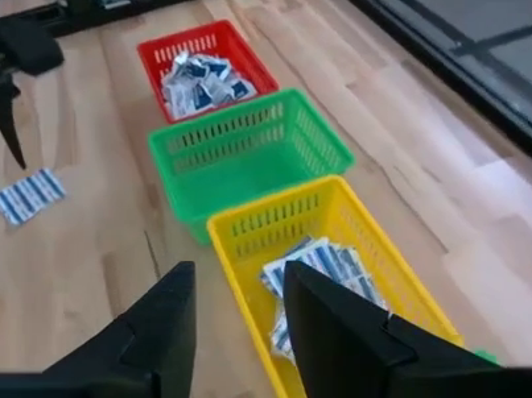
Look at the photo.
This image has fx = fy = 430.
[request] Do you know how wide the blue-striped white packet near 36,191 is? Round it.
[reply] 6cm
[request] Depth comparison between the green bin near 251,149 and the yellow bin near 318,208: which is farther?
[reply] the green bin
